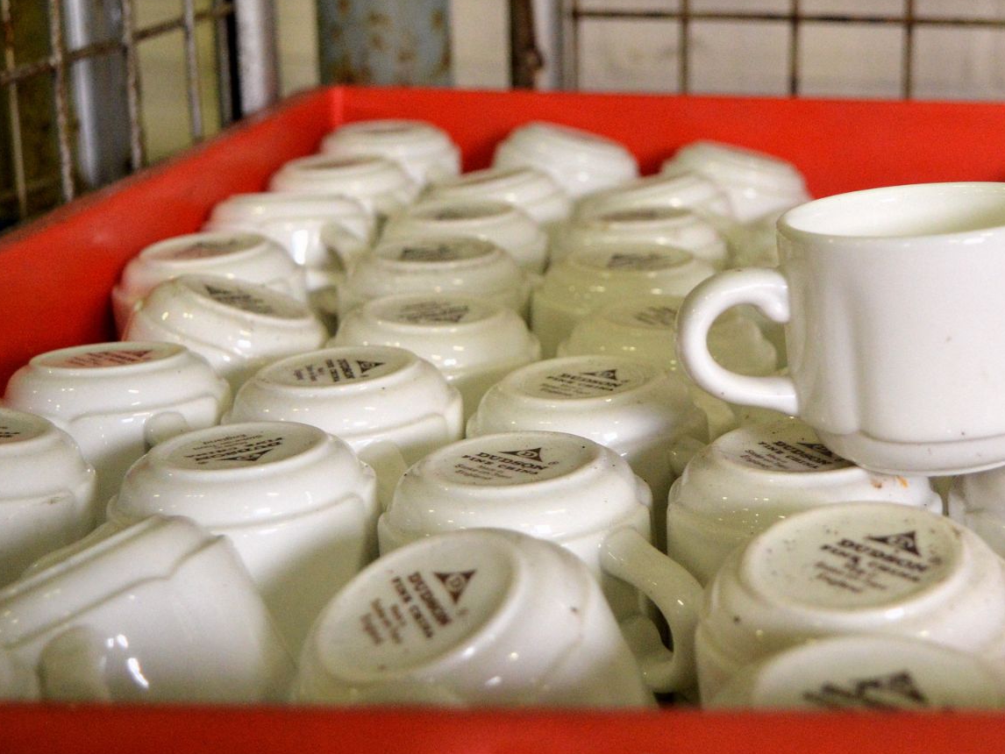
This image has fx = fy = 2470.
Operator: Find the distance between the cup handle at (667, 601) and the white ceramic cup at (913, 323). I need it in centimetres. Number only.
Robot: 9.3
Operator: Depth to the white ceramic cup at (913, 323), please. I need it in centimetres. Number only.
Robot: 60.1
